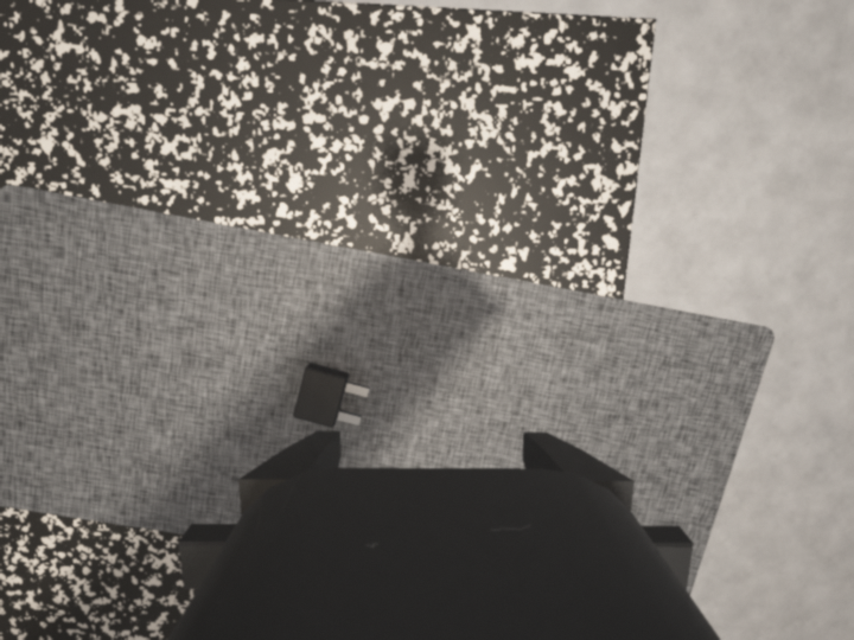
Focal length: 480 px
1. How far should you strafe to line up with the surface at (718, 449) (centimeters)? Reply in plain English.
Seen from the wrist camera, the surface at (718, 449) is offset from the fingertips by 21.9 cm right.
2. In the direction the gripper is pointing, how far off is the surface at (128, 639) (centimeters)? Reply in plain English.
The fingertips would draw level with the surface at (128, 639) after a forward move of 19.8 cm.
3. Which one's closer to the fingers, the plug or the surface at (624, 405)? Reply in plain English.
Considering the plug and the surface at (624, 405), the one nearest the gripper tips turns out to be the plug.
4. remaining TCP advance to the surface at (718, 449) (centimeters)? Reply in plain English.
In the gripper's forward direction, the gap from the tips to the surface at (718, 449) measures 20.7 cm.
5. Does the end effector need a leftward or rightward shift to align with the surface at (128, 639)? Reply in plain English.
In this image, the surface at (128, 639) sits on the gripper's left.
